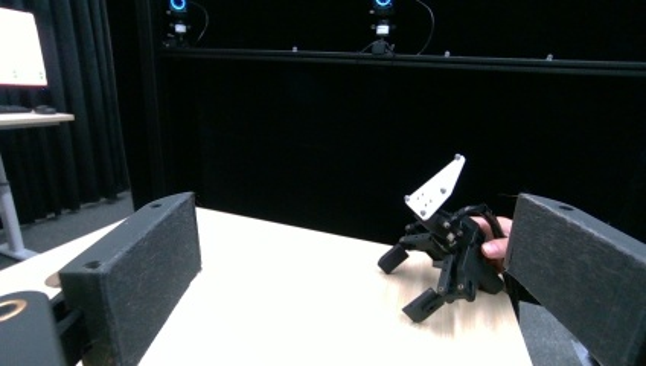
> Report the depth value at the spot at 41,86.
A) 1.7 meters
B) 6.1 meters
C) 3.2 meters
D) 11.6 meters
A
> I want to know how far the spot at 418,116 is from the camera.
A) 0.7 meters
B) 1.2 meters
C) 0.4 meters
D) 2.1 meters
B
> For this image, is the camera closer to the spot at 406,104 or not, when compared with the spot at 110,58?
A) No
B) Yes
B
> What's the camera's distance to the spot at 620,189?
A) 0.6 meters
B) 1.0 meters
B
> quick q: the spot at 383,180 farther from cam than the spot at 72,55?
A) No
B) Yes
A
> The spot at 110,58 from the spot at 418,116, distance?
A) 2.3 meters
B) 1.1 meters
A
